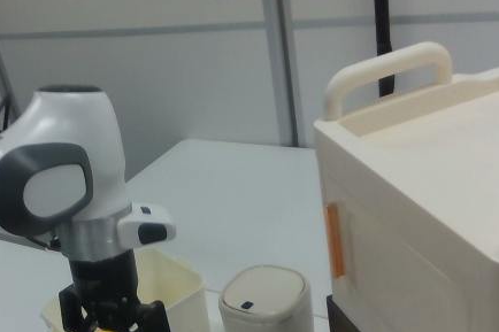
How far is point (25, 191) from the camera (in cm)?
64.4
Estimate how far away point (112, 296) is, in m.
0.778
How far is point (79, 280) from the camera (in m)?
0.779
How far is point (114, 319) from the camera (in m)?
0.800
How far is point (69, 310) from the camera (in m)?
0.855
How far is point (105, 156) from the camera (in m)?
0.710
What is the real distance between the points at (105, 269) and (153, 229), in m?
0.069
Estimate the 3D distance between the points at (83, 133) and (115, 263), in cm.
15.0
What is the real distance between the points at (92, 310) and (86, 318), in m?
0.022
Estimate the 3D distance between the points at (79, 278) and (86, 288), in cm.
1.4
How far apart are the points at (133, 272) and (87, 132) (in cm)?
17.6
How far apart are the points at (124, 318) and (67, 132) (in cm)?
23.1
